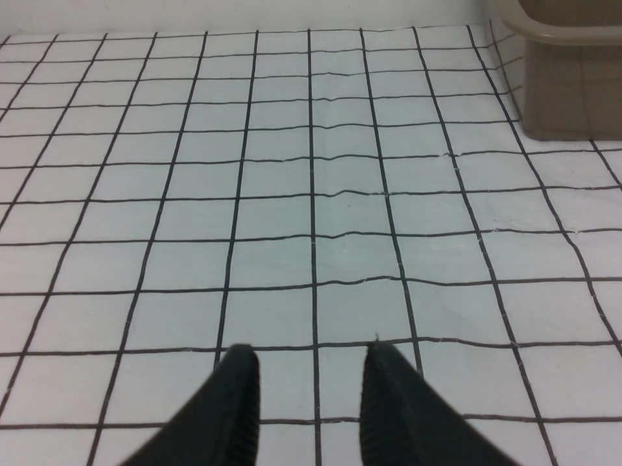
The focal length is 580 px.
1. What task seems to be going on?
No clear task is visible; the open gripper is just over a grid-patterned surface with a brown bin near the corner.
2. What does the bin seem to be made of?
Plastic
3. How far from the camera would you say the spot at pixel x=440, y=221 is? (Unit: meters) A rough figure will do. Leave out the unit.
0.35
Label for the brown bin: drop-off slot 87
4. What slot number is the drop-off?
Slot 87
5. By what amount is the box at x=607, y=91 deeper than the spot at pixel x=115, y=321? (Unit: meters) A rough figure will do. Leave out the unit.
0.07
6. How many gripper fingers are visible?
There are two gripper fingers visible.
